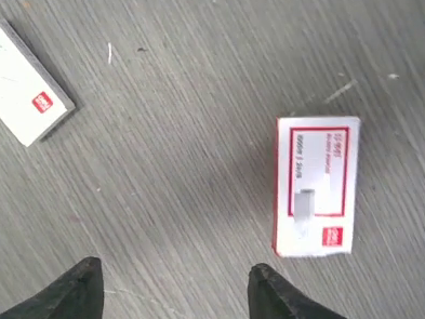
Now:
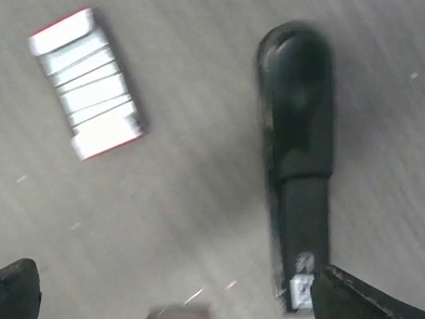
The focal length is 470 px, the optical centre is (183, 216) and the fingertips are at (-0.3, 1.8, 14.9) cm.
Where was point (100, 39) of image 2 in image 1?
out of view
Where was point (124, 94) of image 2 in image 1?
out of view
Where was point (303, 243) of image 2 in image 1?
out of view
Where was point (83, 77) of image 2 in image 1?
out of view
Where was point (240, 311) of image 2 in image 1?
[394, 116]
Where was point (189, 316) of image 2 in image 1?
[334, 114]
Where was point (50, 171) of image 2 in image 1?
out of view
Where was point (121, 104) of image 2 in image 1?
out of view
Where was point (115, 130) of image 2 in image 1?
out of view
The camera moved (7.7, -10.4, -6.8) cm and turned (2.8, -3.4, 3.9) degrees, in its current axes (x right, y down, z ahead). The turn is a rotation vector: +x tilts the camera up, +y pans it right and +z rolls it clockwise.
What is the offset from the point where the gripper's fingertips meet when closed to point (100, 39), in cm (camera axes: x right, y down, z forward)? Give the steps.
In image 1: out of view, so can't triangulate
Depth ≈ 25.4 cm
Right of the camera = (x - centre x) × depth / focal length = (100 - 183) × 25.4 / 470 = -4.5 cm
Down from the camera = (y - centre y) × depth / focal length = (39 - 216) × 25.4 / 470 = -9.6 cm
From the fingertips = (right, down, depth) - fingertips = (-4.5, -9.6, 25.4) - (-0.3, 1.8, 14.9) = (-4.2, -11.4, 10.5) cm
Is that point where the fingertips would close? no
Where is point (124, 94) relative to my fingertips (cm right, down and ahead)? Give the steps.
In image 1: out of view, so can't triangulate
Depth ≈ 26.3 cm
Right of the camera = (x - centre x) × depth / focal length = (124 - 183) × 26.3 / 470 = -3.3 cm
Down from the camera = (y - centre y) × depth / focal length = (94 - 216) × 26.3 / 470 = -6.8 cm
From the fingertips = (right, down, depth) - fingertips = (-3.3, -6.8, 26.3) - (-0.3, 1.8, 14.9) = (-3.0, -8.6, 11.4) cm
Is that point where the fingertips would close? no
